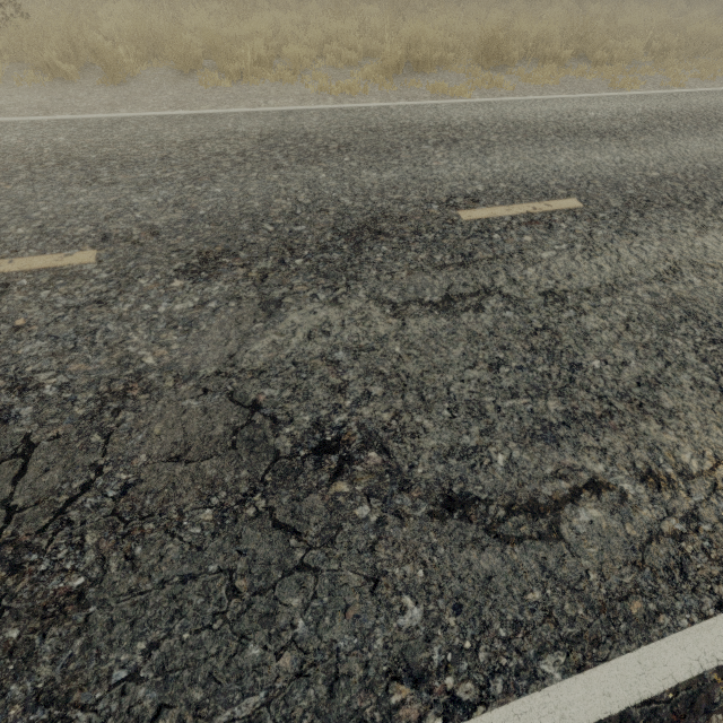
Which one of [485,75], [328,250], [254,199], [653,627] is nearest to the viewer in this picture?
[653,627]

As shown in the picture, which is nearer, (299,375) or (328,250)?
(299,375)

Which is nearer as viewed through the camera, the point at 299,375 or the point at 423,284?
the point at 299,375

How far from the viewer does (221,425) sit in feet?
7.47

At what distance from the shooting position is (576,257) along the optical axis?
3.51m

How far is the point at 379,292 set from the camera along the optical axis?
3.06 meters

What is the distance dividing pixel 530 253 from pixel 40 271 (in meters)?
4.33

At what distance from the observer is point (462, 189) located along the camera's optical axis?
419 centimetres

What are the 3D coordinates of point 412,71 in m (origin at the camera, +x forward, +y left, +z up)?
(7.78, -1.11, 6.23)

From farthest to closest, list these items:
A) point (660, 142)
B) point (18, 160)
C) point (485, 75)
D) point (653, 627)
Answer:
point (485, 75)
point (660, 142)
point (18, 160)
point (653, 627)

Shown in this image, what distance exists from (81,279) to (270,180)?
2.20 m

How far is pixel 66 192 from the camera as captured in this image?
3.75m

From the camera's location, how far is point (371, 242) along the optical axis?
3471 mm

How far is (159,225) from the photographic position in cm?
346

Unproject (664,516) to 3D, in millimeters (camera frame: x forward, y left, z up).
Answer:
(2131, -1788, -916)

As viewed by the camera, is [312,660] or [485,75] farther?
[485,75]

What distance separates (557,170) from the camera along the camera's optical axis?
182 inches

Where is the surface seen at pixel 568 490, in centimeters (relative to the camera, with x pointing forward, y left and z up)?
(218, -125, -78)

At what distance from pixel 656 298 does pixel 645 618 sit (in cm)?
260

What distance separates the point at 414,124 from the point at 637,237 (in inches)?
138

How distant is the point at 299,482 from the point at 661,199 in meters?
5.18

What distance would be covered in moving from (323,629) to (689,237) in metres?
4.94

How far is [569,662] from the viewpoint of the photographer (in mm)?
1722
